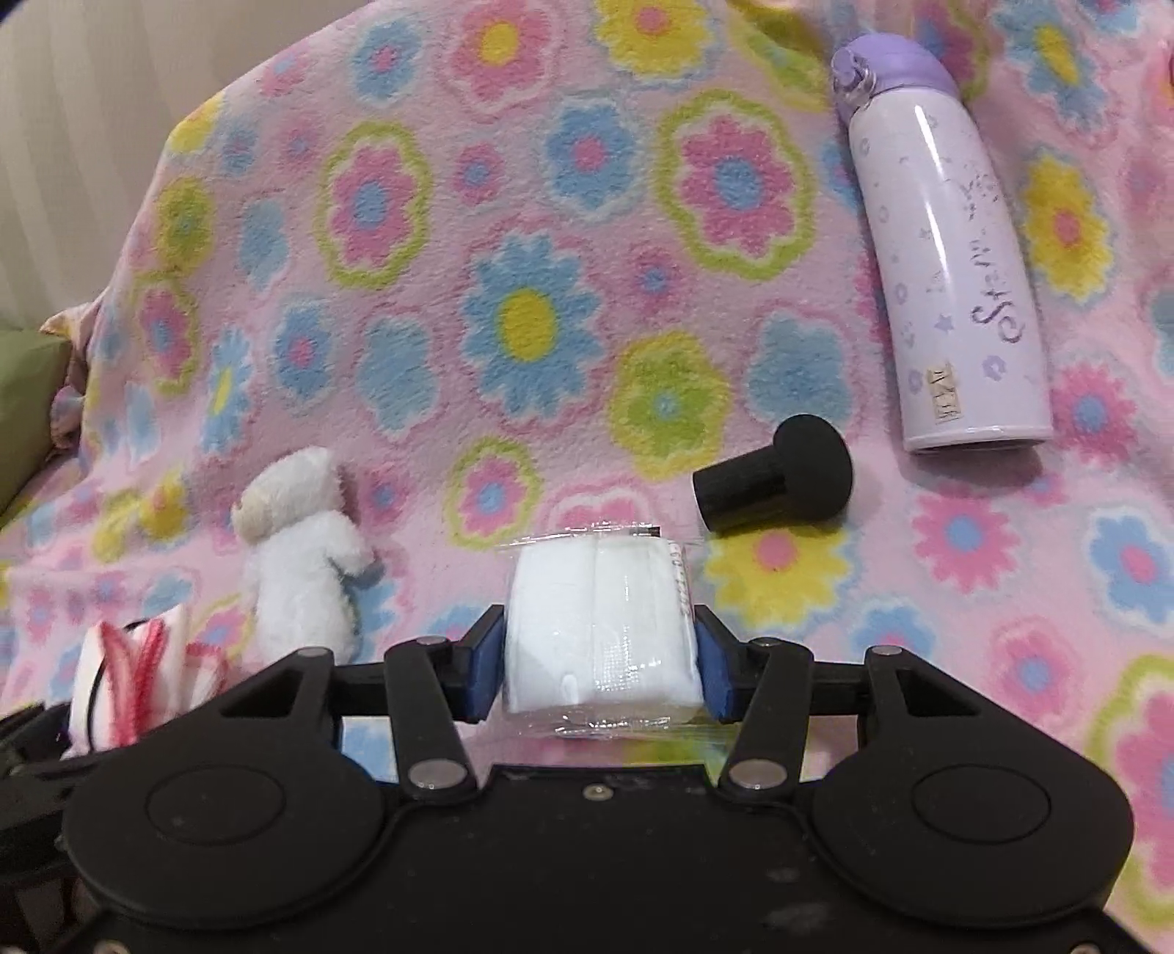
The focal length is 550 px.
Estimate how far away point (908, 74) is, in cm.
15.3
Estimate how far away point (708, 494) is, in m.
0.188
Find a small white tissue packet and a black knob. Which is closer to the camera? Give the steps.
Small white tissue packet: pixel (601, 643), depth ≈ 12.2 cm
Black knob: pixel (797, 478), depth ≈ 17.5 cm
Compare the depths: 12.2 < 17.5
Closer: small white tissue packet
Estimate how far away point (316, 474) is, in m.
0.223
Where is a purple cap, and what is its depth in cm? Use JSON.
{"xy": [874, 64], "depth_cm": 16.0}
